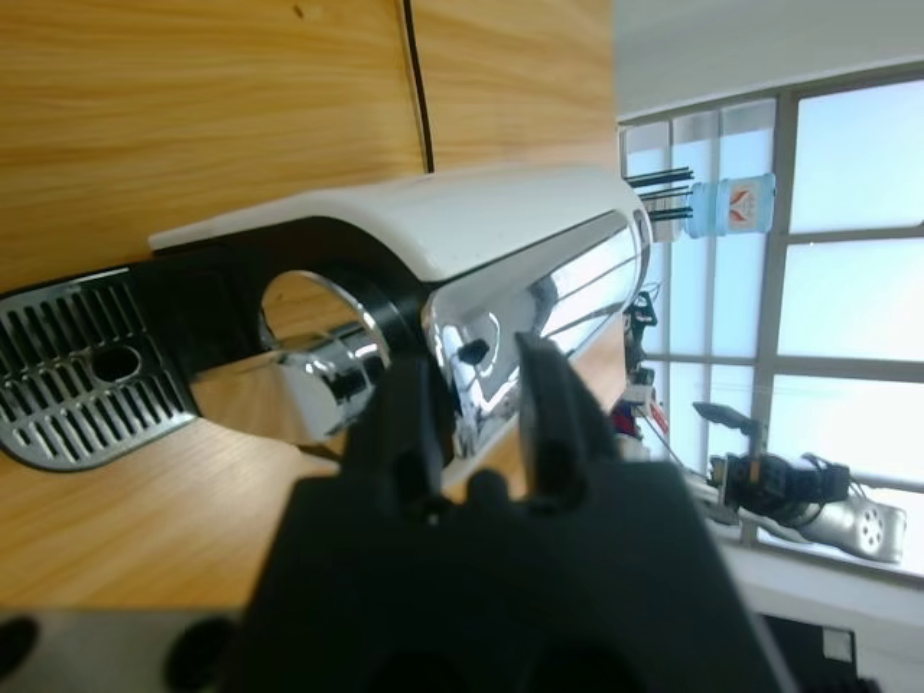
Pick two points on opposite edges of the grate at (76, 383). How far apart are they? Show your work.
True span ≈ 8.2 cm
Edge pixels: (32, 291), (112, 457)
Span in pixels = √((112 − 32)² + (457 − 291)²) = 184 px
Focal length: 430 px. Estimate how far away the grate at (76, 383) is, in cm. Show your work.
Distance from the camera = focal length × true span ÷ span in pixels = 430 × 8.2 ÷ 184 = 19.2 cm
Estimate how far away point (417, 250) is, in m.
0.12
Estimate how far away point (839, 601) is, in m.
1.99
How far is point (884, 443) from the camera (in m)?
1.86
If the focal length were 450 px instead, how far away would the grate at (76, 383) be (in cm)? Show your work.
Distance from the camera = focal length × true span ÷ span in pixels = 450 × 8.2 ÷ 184 = 20.1 cm
